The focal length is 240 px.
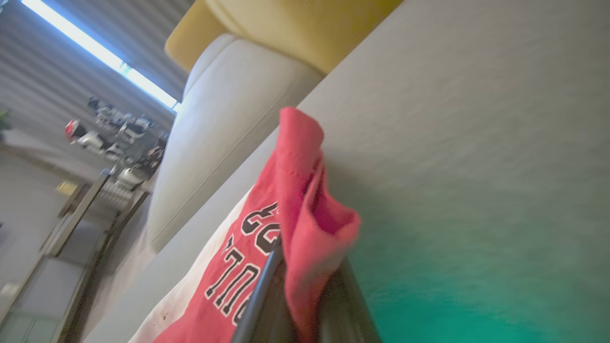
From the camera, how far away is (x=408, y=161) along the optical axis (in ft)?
0.405

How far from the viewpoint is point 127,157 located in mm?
2869

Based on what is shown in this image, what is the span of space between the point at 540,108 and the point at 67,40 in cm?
405.9

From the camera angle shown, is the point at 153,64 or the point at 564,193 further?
the point at 153,64

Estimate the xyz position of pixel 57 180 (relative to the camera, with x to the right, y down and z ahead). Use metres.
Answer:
(-2.979, -0.118, 2.695)

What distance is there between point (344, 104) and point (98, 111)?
3639 millimetres

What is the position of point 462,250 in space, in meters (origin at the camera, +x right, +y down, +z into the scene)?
(0.060, 0.023, 0.089)

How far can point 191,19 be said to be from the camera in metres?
2.116

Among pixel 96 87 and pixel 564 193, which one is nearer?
pixel 564 193

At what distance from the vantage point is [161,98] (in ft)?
10.310

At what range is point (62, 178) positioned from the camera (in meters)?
2.724

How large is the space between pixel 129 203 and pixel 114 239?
571mm

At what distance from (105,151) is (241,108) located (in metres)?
3.444

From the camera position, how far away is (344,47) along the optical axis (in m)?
0.388

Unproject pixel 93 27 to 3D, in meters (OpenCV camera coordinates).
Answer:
(-2.423, -1.867, 2.529)

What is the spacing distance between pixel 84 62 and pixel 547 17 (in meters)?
4.017

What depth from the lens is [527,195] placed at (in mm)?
84

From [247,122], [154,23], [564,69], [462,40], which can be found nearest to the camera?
[564,69]

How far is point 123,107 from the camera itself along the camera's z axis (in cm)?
301.7

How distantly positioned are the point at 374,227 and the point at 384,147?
51 millimetres

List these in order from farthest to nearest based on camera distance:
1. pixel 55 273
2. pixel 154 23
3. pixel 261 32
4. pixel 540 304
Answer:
1. pixel 154 23
2. pixel 55 273
3. pixel 261 32
4. pixel 540 304

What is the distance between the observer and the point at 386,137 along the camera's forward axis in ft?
0.467

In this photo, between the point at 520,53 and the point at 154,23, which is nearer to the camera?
the point at 520,53
